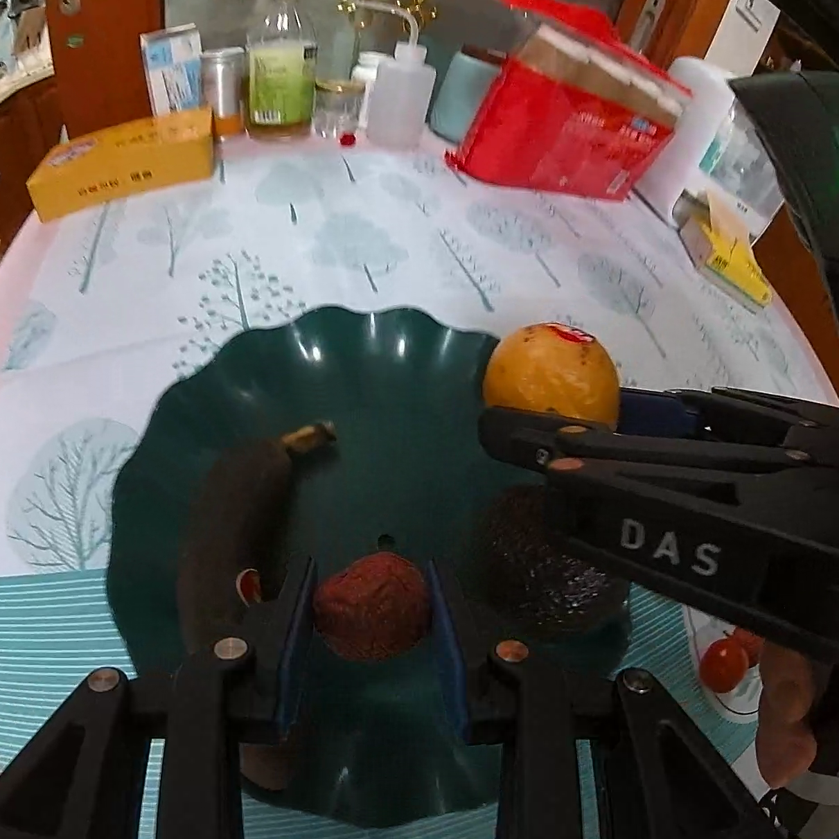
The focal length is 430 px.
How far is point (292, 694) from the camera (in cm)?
7.5
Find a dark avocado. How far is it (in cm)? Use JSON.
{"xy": [547, 569], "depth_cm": 14.2}
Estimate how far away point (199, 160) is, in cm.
28.7
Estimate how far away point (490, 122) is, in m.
0.29
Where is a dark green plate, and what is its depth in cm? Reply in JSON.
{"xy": [402, 382], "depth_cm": 21.8}
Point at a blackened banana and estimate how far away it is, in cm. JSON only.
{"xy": [235, 527], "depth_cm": 15.2}
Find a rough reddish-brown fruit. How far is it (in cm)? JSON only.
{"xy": [372, 607], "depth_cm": 10.3}
